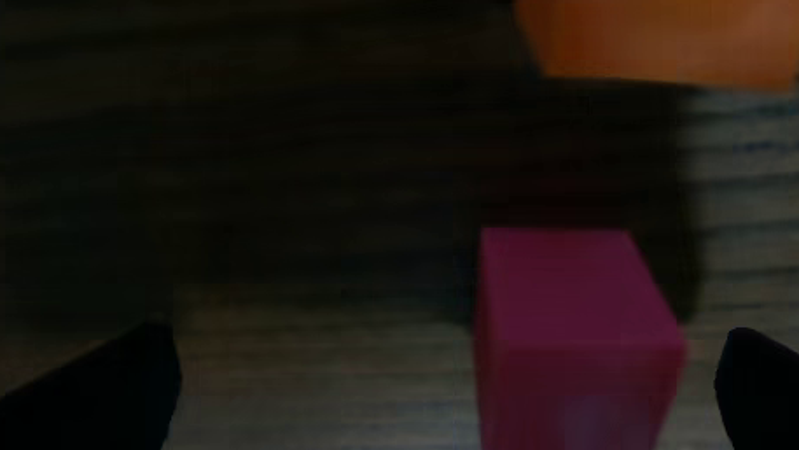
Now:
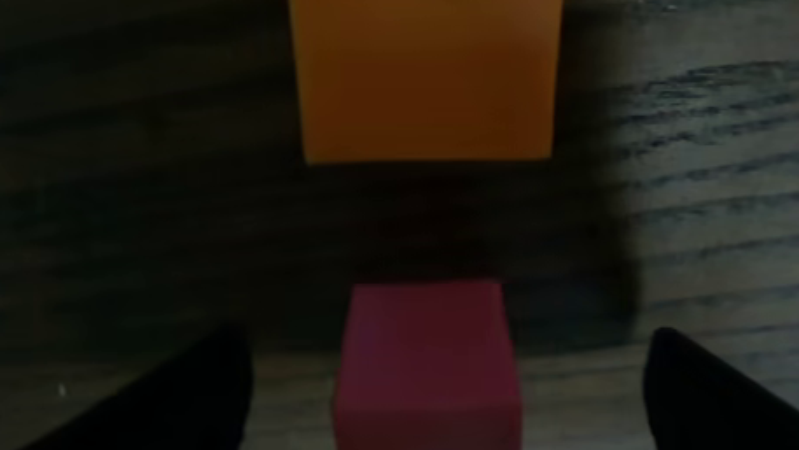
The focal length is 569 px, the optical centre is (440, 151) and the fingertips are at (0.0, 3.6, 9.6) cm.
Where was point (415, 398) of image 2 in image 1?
[574, 340]
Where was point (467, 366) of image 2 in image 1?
[617, 312]
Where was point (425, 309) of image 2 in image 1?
[557, 255]
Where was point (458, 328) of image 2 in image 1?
[596, 275]
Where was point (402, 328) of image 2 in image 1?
[540, 272]
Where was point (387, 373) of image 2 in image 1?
[538, 315]
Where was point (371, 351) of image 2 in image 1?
[515, 293]
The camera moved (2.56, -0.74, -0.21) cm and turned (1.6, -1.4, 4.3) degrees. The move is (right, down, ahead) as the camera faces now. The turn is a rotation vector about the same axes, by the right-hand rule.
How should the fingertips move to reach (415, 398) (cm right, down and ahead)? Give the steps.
Same point in image 1: (574, 340)
Lens distortion: small
Without the rotation = (574, 340) rotated by (-1.6, 1.4, -4.3) degrees = (605, 348)
Disparity in x = 605 − 415 = 190 px
Pixels from centre = 605 − 440 = 165 px
Depth = (focal length × move right − pixels from centre × move ahead) ÷ disparity = (569 × 2.56 − 165 × (-0.21)) ÷ 190 = (1456.64 − (-34.65)) ÷ 190 = 1491.29 ÷ 190 = 7.8 cm
Right of the camera = (x − centre x) × depth ÷ focal length = (415 − 440) × 7.8 ÷ 569 = -0.3 cm
Down from the camera = (y − centre y) × depth ÷ focal length = (398 − 151) × 7.8 ÷ 569 = 3.4 cm
From the fingertips = (right, down, depth) − fingertips = (-0.3, 3.4, 7.8) − (0.0, 3.6, 9.6) = (-0.3, -0.2, -1.8) cm
Between the fingers? yes
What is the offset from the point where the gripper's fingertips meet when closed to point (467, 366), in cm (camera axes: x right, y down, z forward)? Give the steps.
Same point in image 1: (617, 312)
Lens distortion: small
Without the rotation = (617, 312) rotated by (-1.6, 1.4, -4.3) degrees = (646, 316)
Disparity in x = 646 − 467 = 179 px
Pixels from centre = 646 − 440 = 206 px
Depth = (focal length × move right − pixels from centre × move ahead) ÷ disparity = (569 × 2.56 − 206 × (-0.21)) ÷ 179 = (1456.64 − (-43.26)) ÷ 179 = 1499.9 ÷ 179 = 8.4 cm
Right of the camera = (x − centre x) × depth ÷ focal length = (467 − 440) × 8.4 ÷ 569 = 0.4 cm
Down from the camera = (y − centre y) × depth ÷ focal length = (366 − 151) × 8.4 ÷ 569 = 3.2 cm
From the fingertips = (right, down, depth) − fingertips = (0.4, 3.2, 8.4) − (0.0, 3.6, 9.6) = (0.4, -0.4, -1.2) cm
Between the fingers? yes
